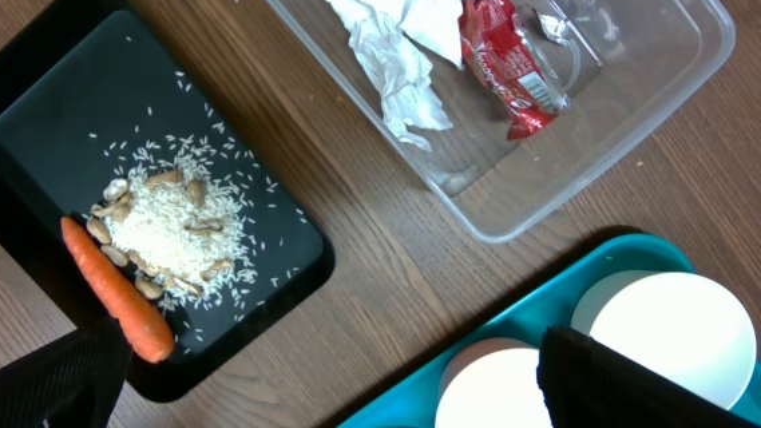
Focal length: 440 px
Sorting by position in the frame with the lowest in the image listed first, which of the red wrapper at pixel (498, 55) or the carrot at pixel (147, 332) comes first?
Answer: The carrot
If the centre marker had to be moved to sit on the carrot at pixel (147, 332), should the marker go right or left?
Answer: Left
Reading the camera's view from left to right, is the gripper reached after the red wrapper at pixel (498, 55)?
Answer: No
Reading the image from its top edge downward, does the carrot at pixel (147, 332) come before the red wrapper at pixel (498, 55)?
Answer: No
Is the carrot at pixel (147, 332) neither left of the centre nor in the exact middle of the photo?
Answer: No
